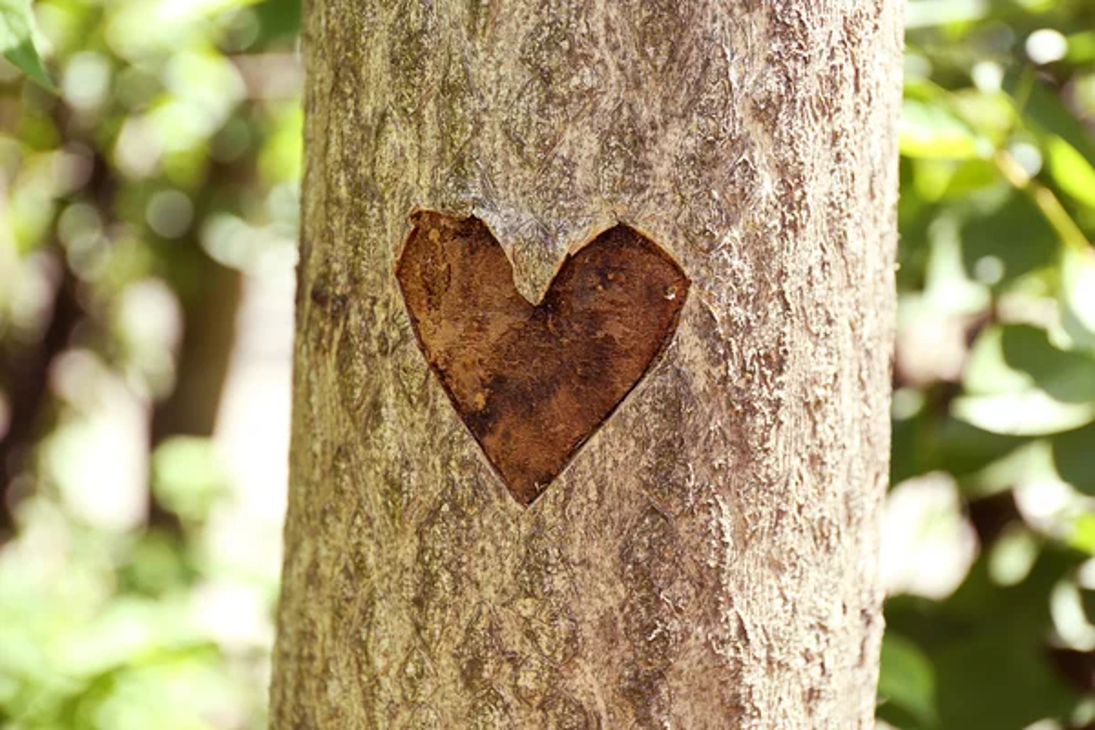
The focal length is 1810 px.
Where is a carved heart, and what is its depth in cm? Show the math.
Position in the image: (539, 344)
Edge pixels: (407, 311), (652, 362)
Span in the image = √((652 - 407)² + (362 - 311)²) = 250 px
Actual span ≈ 7.8 cm
Distance from the camera = focal length × actual span / span in the image = 1810 × 7.8 / 250 = 56.5 cm
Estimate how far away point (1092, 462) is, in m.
0.812
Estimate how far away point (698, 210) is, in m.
0.557
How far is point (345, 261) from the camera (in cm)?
59.5
